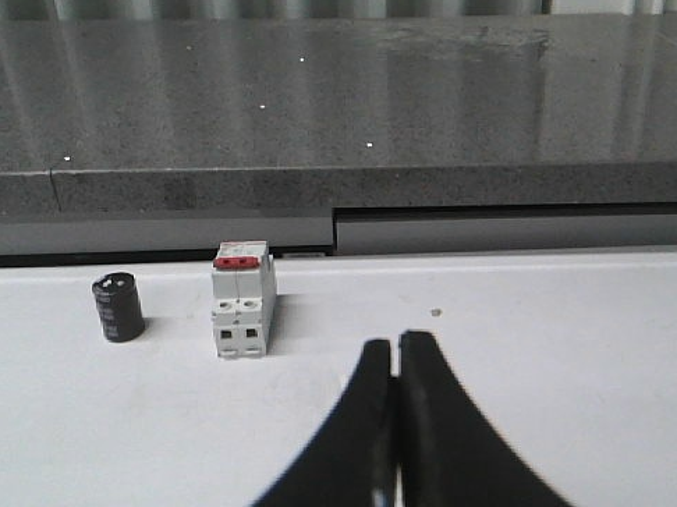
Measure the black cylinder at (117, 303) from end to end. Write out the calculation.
Physical size ≈ 5.1 cm
Edges: (110, 273), (127, 339)
Size in pixels = sqrt((127 - 110)^2 + (339 - 273)^2) = 68 px
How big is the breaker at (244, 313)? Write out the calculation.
Physical size ≈ 8.4 cm
Edges: (244, 241), (244, 355)
Size in pixels = 355 - 241 = 114 px
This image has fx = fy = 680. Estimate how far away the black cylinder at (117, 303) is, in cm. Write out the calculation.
Depth = focal length * physical size / size in pixels = 680 * 5.1 / 68 = 51.0 cm
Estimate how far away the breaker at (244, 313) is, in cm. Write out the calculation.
Depth = focal length * physical size / size in pixels = 680 * 8.4 / 114 = 50.1 cm
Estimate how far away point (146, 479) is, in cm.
41.0
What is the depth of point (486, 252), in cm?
63.5
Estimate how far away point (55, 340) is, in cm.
52.6
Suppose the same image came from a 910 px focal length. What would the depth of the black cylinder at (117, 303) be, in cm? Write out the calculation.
Depth = focal length * physical size / size in pixels = 910 * 5.1 / 68 = 68.2 cm
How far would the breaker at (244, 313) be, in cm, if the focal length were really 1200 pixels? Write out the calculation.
Depth = focal length * physical size / size in pixels = 1200 * 8.4 / 114 = 88.4 cm
